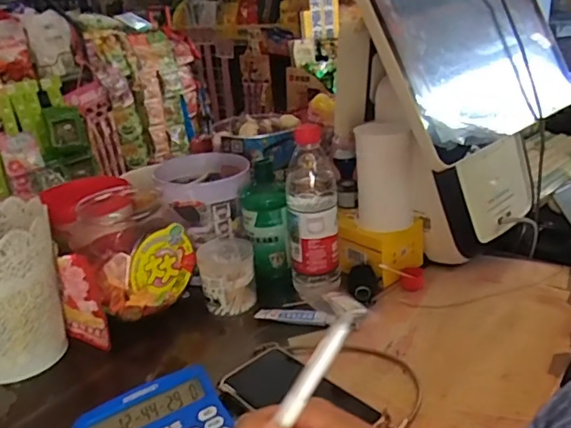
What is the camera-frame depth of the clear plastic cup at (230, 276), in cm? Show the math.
Edge pixels: (226, 237), (226, 316)
True size parallel to the image plane ≈ 10.4 cm
Size in pixels = 316 − 237 = 79 px
Focal length ≈ 550 px
Distance from the camera = focal length × true size / size in pixels = 550 × 10.4 / 79 = 72.4 cm
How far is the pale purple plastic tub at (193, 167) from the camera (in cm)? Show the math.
Edge pixels: (155, 183), (249, 173)
True size parallel to the image plane ≈ 13.7 cm
Size in pixels = √((249 − 155)² + (183 − 173)²) = 95 px
Distance from the camera = focal length × true size / size in pixels = 550 × 13.7 / 95 = 79.3 cm
